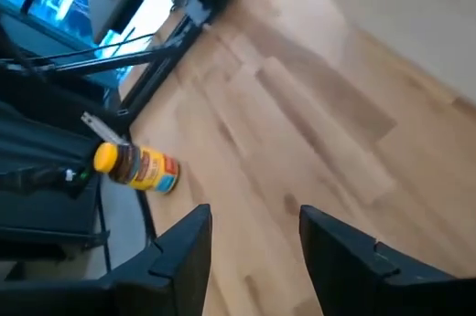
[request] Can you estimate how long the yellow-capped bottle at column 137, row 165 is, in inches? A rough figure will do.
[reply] 6 in
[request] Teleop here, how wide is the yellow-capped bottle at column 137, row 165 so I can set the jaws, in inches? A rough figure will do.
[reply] 3 in
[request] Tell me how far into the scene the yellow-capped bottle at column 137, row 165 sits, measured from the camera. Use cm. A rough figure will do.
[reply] 49 cm
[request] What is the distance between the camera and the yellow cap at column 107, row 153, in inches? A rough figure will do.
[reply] 19 in
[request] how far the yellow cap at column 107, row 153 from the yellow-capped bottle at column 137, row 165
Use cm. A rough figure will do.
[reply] 5 cm
